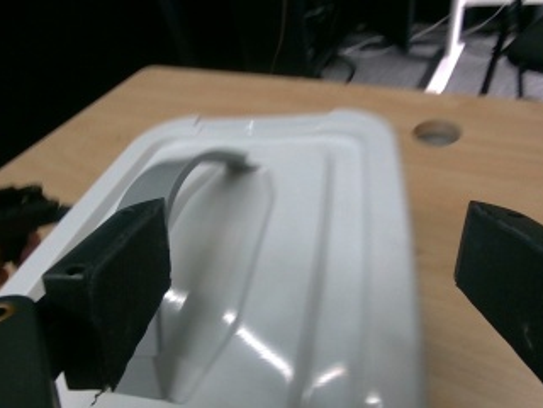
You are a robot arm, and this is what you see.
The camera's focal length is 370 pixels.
What's the z-distance of the spot at pixel column 404, row 77 from the camera in feet? Format: JSON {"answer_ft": 5.5}
Determine whether the spot at pixel column 448, row 298 or the spot at pixel column 250, row 67 is closer to the camera. Format: JSON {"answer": "spot at pixel column 448, row 298"}
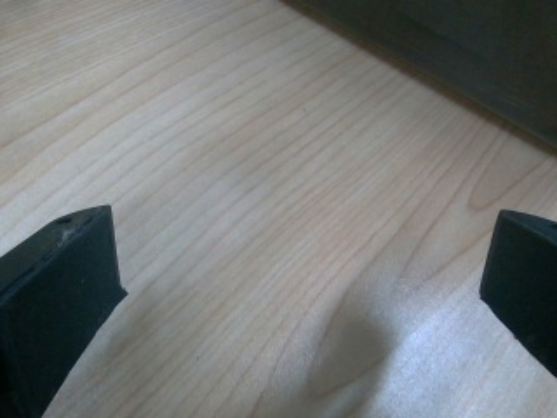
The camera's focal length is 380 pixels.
What's the z-distance of the spot at pixel column 512, row 286 from the camera in feet? Format: JSON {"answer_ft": 0.3}
Determine whether the spot at pixel column 274, row 222 or the spot at pixel column 364, row 143 is closer to the camera. Format: JSON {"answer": "spot at pixel column 274, row 222"}
